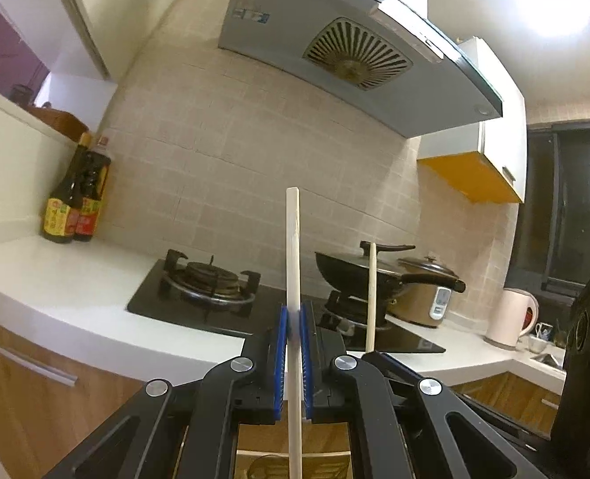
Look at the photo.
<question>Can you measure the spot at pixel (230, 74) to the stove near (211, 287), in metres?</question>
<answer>0.729</answer>
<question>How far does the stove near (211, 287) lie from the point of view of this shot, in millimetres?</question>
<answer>545</answer>
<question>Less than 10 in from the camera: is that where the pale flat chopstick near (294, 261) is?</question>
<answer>yes</answer>
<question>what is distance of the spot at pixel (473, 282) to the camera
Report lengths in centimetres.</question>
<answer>120.8</answer>
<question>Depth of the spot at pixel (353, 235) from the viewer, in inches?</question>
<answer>40.8</answer>
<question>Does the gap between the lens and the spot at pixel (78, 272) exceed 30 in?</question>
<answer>no</answer>
